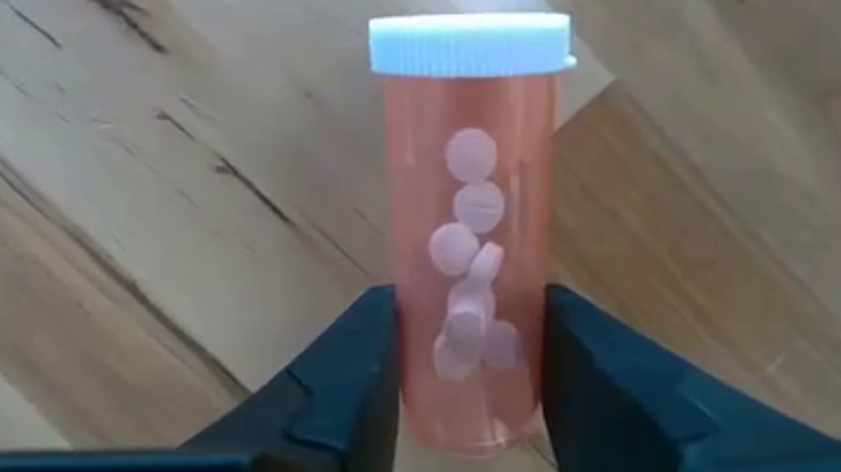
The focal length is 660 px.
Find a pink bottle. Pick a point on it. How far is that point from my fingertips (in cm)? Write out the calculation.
Where the fingertips would meet: at (474, 311), depth ≈ 10.9 cm
Pink bottle: at (469, 65), depth ≈ 8.2 cm
Ahead = object depth − fingertip depth = 8.2 − 10.9 = -2.7 cm
Right of the fingertips ≈ -0.3 cm
Down from the fingertips ≈ -3.5 cm
Total distance = √(ahead² + right² + down²) = √((-2.7)² + (-0.3)² + (-3.5)²) = 4.4 cm
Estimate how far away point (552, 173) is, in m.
0.102
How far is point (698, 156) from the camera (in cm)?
9.7
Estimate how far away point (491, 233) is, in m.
0.089
